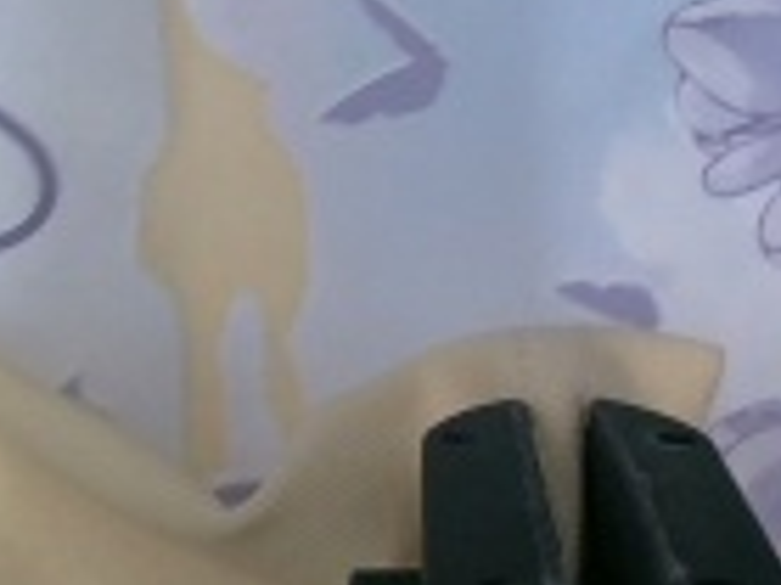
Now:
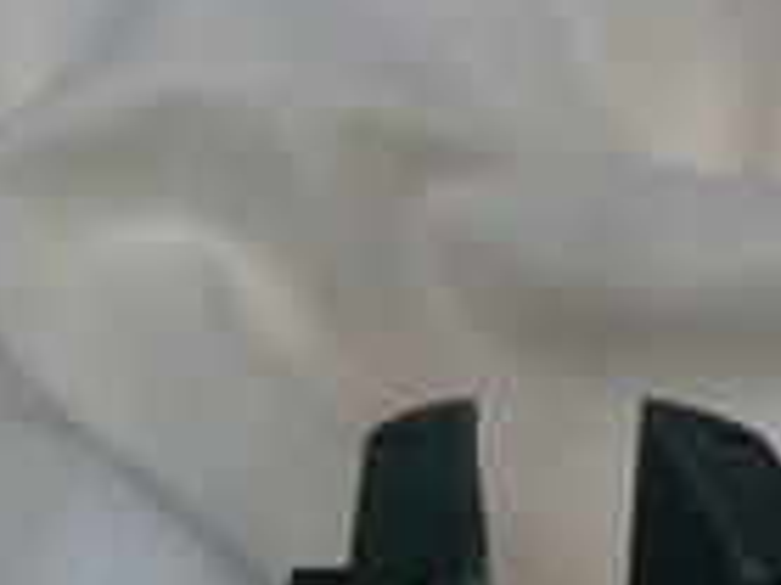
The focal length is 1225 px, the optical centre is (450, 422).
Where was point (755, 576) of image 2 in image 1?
on the gripper
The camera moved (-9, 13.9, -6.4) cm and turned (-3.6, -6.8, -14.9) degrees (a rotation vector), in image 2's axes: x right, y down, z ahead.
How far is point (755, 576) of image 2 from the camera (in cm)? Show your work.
Match in image 1: it moves with the camera, so can't triangulate
Depth ≈ 7.9 cm
